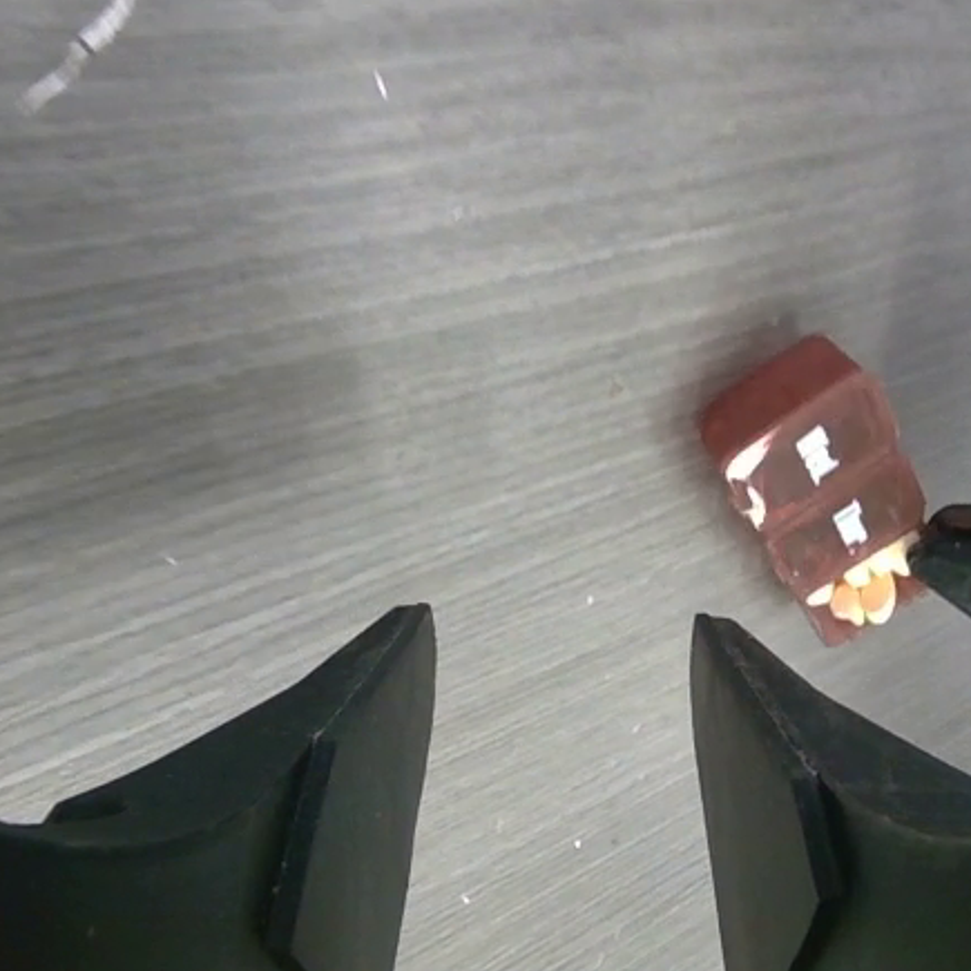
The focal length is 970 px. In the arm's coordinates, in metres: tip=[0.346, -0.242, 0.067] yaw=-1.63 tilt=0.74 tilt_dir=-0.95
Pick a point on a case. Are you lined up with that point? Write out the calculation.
Case: pixel (813, 487)
Going straight down, the gripper lands at: (404, 509)
Offset right in the picture ≈ 0.090 m
Offset up in the picture ≈ -0.009 m, after correcting for the viewing angle (in raw pixels, the point is above the landing spot)
Picture right, in the arm's axes = (cos(yaw), sin(yaw)) = (cos(-1.63), sin(-1.63)) = (-0.059, -0.998)
Picture up, in the arm's axes = (-sin(yaw), cos(yaw)) = (0.998, -0.059)
Move = offset right · picture right + offset up · picture up = 0.090 · (-0.059, -0.998) + (-0.009) · (0.998, -0.059) = (-0.014, -0.089) m
New position = tip + move = (0.346, -0.242) + (-0.014, -0.089) = (0.332, -0.331) m
Length of the move = √((-0.014)² + (-0.089)²) = 0.090 m
Lined up (within 0.02 m)? 0.090 ≥ 0.02, so no
